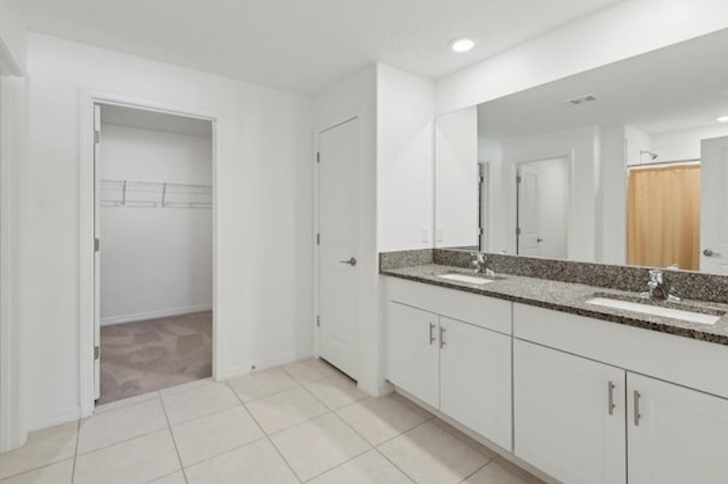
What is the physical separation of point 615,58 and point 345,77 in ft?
5.81

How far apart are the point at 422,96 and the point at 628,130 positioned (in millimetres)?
1379

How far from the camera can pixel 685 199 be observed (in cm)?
173

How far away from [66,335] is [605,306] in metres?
3.02

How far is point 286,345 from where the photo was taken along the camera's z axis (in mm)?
3113

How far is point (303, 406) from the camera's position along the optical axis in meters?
2.40

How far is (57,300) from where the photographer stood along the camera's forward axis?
2146 millimetres

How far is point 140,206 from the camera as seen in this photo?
14.0 ft

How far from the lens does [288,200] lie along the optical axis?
3.08 m

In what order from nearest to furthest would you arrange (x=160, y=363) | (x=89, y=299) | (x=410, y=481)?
(x=410, y=481), (x=89, y=299), (x=160, y=363)

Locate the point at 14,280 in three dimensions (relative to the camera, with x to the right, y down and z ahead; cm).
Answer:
(-194, 21, 188)

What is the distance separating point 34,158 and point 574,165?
10.9ft

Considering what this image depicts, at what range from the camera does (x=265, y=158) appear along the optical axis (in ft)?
9.60

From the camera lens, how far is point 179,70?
2.51 meters

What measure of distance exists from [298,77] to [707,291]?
2829mm

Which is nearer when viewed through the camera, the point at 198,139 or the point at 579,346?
the point at 579,346

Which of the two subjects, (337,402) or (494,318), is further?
(337,402)

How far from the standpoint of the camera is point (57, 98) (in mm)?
2093

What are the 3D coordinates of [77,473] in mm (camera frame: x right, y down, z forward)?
(-1440, 1161, 1753)

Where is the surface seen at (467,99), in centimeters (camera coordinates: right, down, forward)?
(76, -106, 251)

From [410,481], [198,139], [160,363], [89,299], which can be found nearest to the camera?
[410,481]

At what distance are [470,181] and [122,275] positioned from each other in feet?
13.8

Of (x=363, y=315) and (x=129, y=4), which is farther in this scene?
(x=363, y=315)
